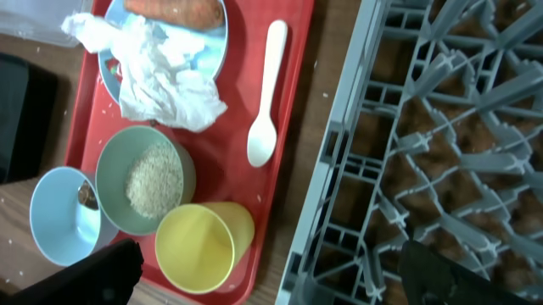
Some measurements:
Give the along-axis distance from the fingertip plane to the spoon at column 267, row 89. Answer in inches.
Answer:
Still 8.8 inches.
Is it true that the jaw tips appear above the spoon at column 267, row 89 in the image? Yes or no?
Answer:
No.
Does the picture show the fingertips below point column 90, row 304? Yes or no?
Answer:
No.
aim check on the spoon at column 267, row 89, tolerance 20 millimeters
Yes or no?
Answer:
Yes
